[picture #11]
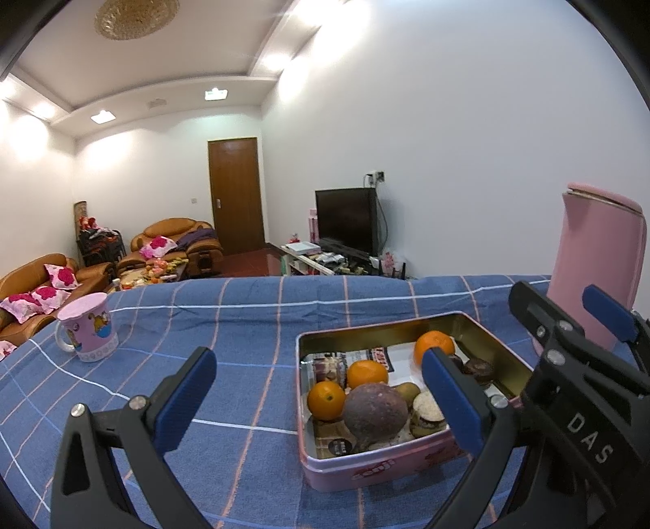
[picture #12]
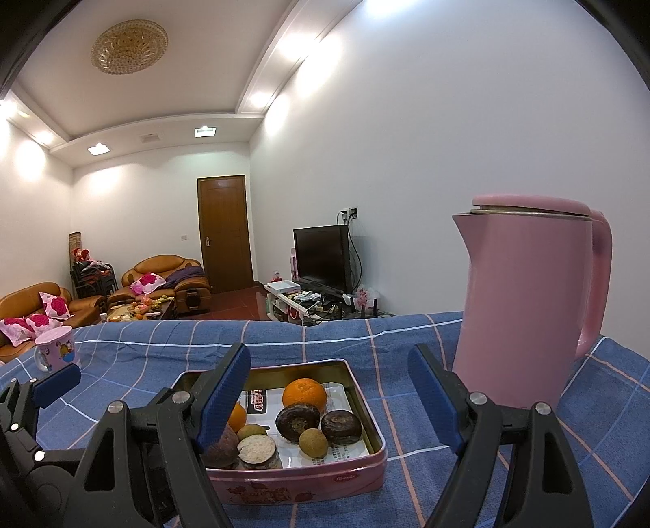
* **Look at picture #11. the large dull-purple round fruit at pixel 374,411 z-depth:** 5.9 inches
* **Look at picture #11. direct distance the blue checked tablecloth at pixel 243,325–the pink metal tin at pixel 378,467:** 9.9 inches
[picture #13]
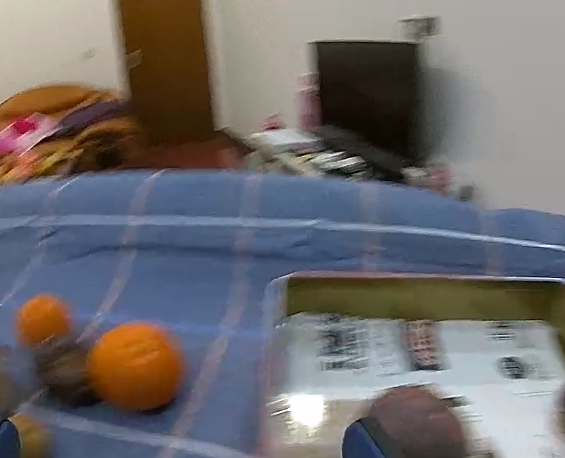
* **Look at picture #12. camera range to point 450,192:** 39.4 inches
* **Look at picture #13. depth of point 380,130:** 66.4 inches
